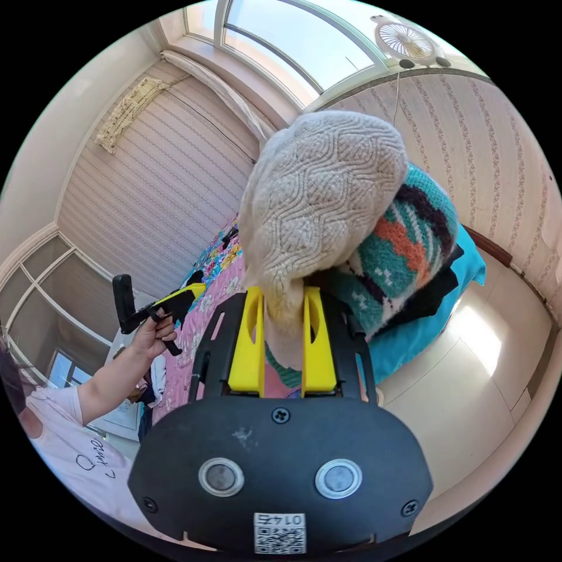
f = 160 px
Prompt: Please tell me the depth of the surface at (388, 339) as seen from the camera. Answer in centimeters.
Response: Around 28.8 cm

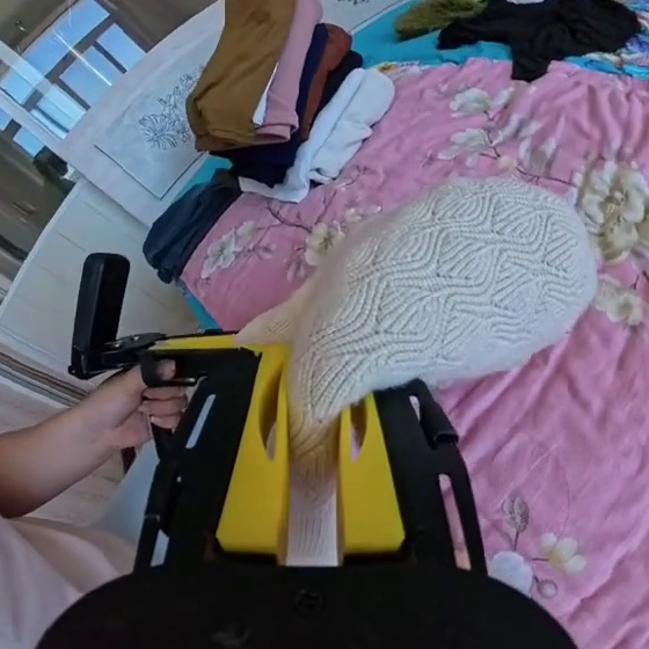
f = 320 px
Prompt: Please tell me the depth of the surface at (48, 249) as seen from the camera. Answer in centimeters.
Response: Around 110.5 cm

